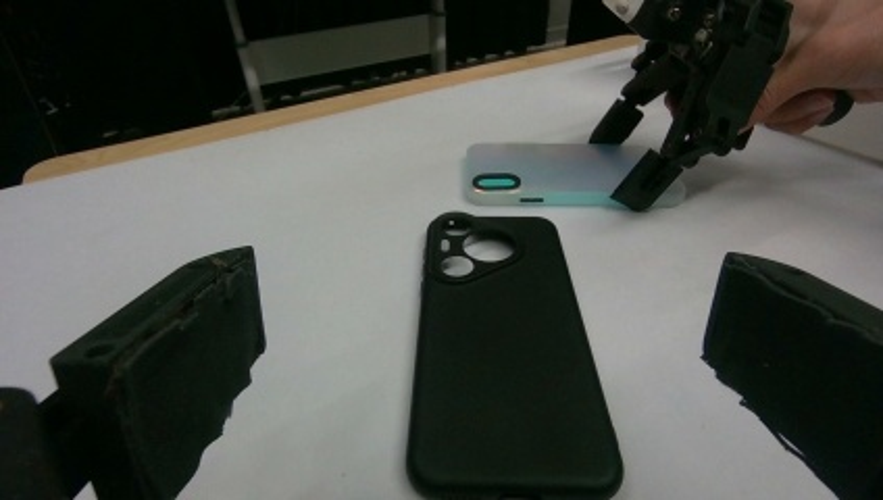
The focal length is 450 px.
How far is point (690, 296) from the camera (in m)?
0.236
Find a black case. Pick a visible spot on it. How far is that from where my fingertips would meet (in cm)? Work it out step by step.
Where the fingertips would meet: pixel (480, 280), depth: about 11.4 cm
Black case: pixel (511, 353), depth: about 19.7 cm
Ahead = object depth - fingertip depth = 19.7 - 11.4 = 8.3 cm
Right of the fingertips: about 2.1 cm
Down from the fingertips: about 3.7 cm
Total distance = sqrt(ahead^2 + right^2 + down^2) = sqrt(8.3^2 + 2.1^2 + 3.7^2) = 9.3 cm
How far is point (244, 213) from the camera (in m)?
0.305
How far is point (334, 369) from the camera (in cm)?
20.5
